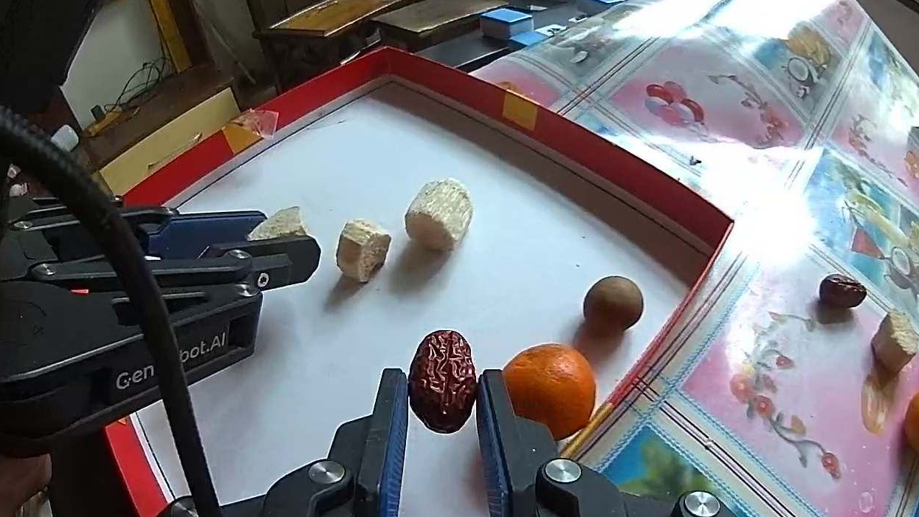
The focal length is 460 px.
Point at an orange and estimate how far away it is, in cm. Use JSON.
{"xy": [550, 383], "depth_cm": 13.8}
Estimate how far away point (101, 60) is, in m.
1.39
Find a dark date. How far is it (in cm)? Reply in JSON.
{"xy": [443, 383], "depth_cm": 12.0}
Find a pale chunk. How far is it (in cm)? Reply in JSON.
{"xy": [439, 213], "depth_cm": 19.2}
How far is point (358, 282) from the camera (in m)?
0.20
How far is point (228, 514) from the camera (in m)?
0.07
